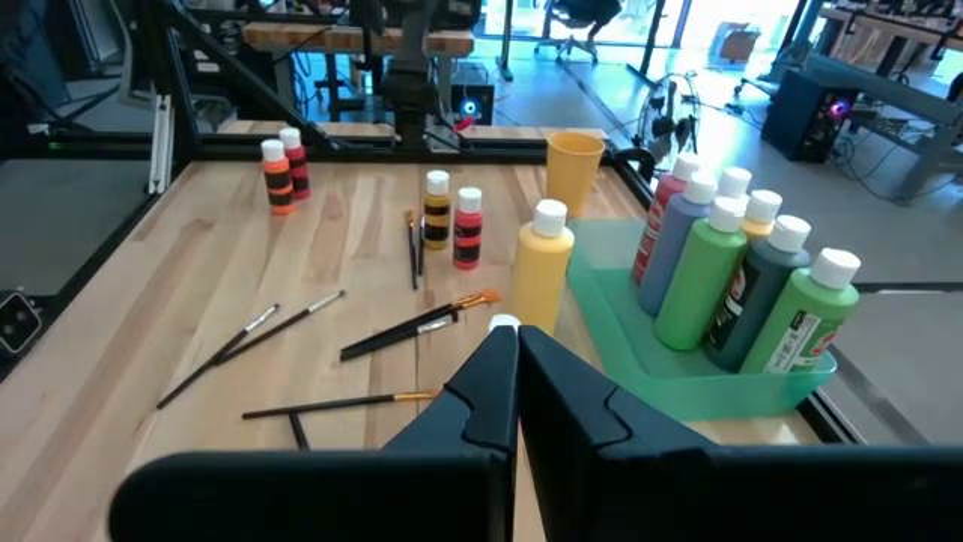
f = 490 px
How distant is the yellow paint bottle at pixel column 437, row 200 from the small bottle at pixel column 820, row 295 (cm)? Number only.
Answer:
40
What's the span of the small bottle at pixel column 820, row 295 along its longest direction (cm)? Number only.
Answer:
11
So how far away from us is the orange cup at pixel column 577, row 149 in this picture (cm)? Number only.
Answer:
71
